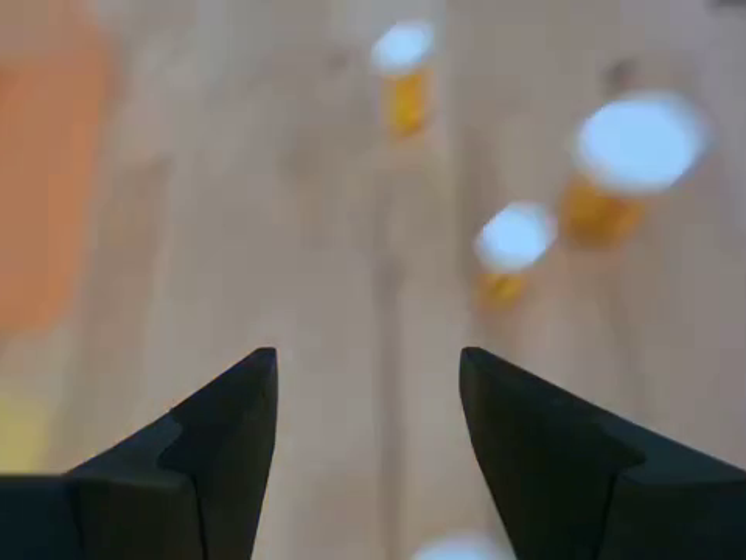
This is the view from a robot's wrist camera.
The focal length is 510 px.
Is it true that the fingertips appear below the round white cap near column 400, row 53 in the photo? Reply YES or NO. YES
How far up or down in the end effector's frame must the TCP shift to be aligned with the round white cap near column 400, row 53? 0.079 m up
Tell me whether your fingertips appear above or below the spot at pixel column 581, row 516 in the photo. above
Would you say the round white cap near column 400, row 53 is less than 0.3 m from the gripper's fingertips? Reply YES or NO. YES
